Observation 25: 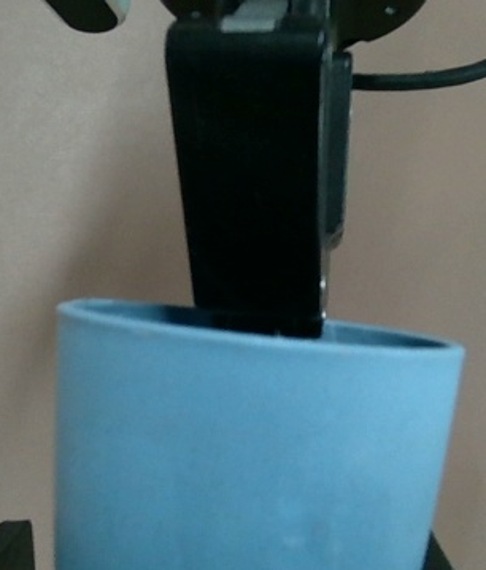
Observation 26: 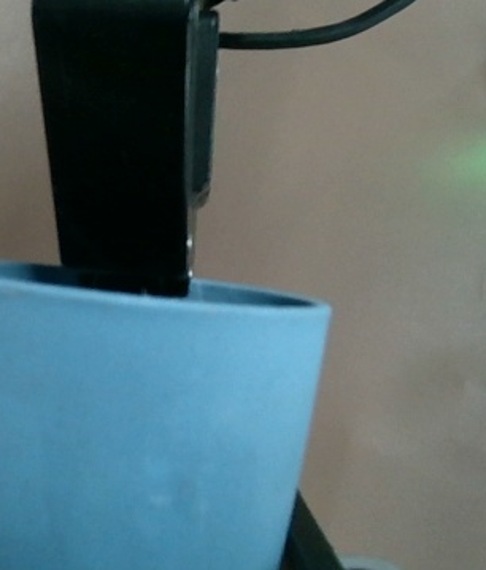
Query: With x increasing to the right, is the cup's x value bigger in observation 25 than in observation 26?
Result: Yes.
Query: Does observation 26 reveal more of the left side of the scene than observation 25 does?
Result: No.
